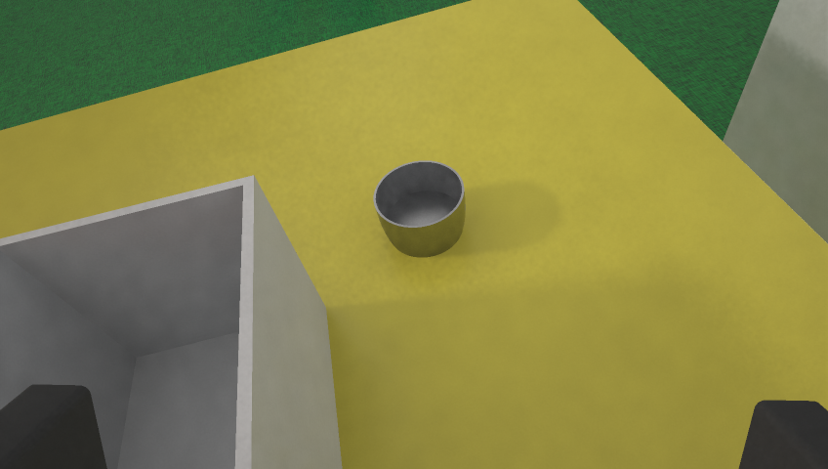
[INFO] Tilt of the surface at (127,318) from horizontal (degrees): 90
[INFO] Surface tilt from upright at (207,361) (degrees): 90
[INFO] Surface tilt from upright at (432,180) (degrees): 4
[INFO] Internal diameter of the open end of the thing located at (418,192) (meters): 0.041
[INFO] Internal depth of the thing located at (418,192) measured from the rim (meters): 0.020
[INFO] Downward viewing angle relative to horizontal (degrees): 50
